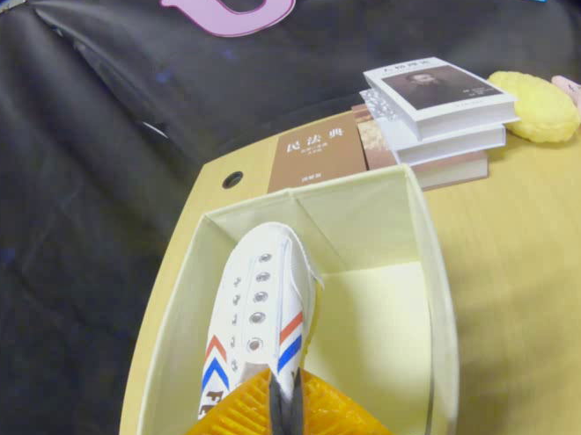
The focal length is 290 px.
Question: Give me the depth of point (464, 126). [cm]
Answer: Approx. 30.6 centimetres.

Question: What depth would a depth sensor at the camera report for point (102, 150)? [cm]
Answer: Approx. 66.9 centimetres.

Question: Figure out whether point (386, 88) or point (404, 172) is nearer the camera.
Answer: Point (404, 172).

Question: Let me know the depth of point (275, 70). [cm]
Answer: Approx. 66.5 centimetres.

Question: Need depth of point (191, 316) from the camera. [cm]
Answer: Approx. 21.6 centimetres.

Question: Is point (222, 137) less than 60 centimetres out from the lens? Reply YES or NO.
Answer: NO.

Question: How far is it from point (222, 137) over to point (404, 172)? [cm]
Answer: Approx. 73.9 centimetres.

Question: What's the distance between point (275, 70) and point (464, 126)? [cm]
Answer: Approx. 53.3 centimetres.

